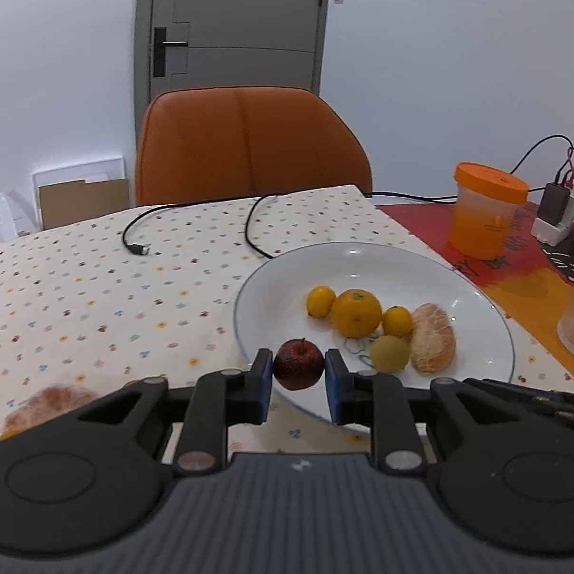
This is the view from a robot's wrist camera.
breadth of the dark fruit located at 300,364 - 1.9 cm
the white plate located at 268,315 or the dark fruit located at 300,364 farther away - The white plate
